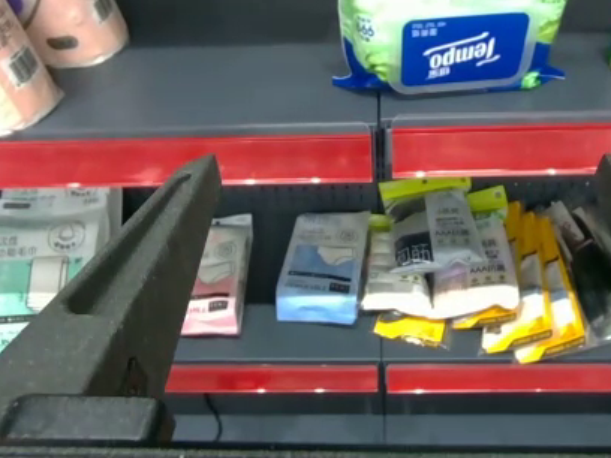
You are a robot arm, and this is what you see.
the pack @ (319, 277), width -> 11.8 centimetres.
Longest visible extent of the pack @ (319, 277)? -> 17.5 centimetres.
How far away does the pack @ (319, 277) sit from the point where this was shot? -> 73.5 centimetres.
